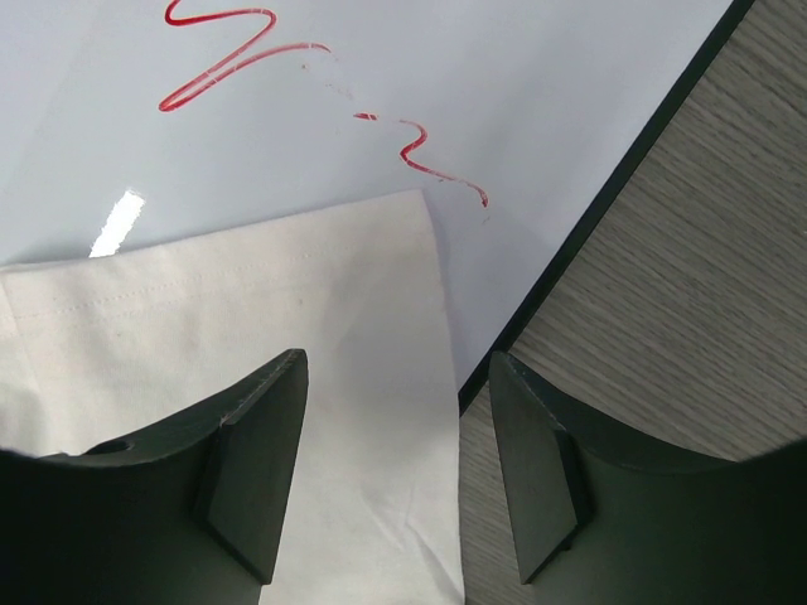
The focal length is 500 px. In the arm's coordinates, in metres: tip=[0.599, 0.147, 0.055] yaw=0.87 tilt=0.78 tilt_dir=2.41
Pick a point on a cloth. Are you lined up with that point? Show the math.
Cloth: at (116, 340)
Where the gripper would land, going straight down: (395, 347)
Offset right in the image ≈ -0.096 m
Offset up in the image ≈ 0.001 m
Image right, in the arm's axes = (cos(yaw), sin(yaw)) = (cos(0.87), sin(0.87)) = (0.645, 0.764)
Image up, in the arm's axes = (-sin(yaw), cos(yaw)) = (-0.764, 0.645)
Move = offset right * image right + offset up * image up = -0.096 * (0.645, 0.764) + 0.001 * (-0.764, 0.645) = (-0.063, -0.073) m
Target = tip + move = (0.599, 0.147) + (-0.063, -0.073) = (0.536, 0.074) m
Length of the move = sqrt((-0.063)^2 + (-0.073)^2) = 0.096 m
Lined up (within 0.02 m)? 0.096 >= 0.02, so no
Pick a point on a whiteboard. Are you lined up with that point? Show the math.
Whiteboard: at (222, 114)
Where the gripper would land, going straight down: (395, 347)
Offset right in the image ≈ -0.058 m
Offset up in the image ≈ 0.078 m
Image right, in the arm's axes = (cos(yaw), sin(yaw)) = (cos(0.87), sin(0.87)) = (0.645, 0.764)
Image up, in the arm's axes = (-sin(yaw), cos(yaw)) = (-0.764, 0.645)
Move = offset right * image right + offset up * image up = -0.058 * (0.645, 0.764) + 0.078 * (-0.764, 0.645) = (-0.097, 0.006) m
Target = tip + move = (0.599, 0.147) + (-0.097, 0.006) = (0.502, 0.153) m
Length of the move = sqrt((-0.097)^2 + 0.006^2) = 0.097 m
Lined up (within 0.02 m)? 0.097 >= 0.02, so no
